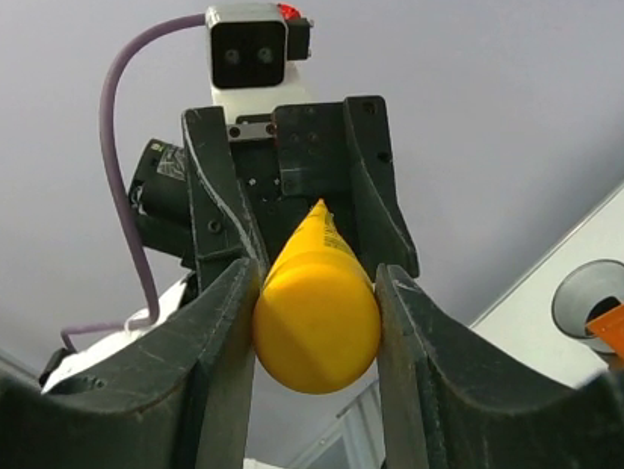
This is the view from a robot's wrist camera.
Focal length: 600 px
Is it the spot at x=233, y=422 or the spot at x=481, y=38 that's closer to the camera? Tell me briefly. The spot at x=233, y=422 is nearer.
Distance of the spot at x=518, y=112 from the lens (inches)? Tell me briefly. The camera is 30.7 inches from the spot at x=518, y=112.
Give me the range from the camera to the spot at x=416, y=204. [inches] Tell me briefly. 32.2 inches from the camera.
How much more distant than the spot at x=103, y=329 is the spot at x=293, y=430 (inches)? Tell me briefly. The gap is 6.5 inches.
please estimate depth for the spot at x=85, y=195
[inches] Tell me briefly. Depth: 29.8 inches.
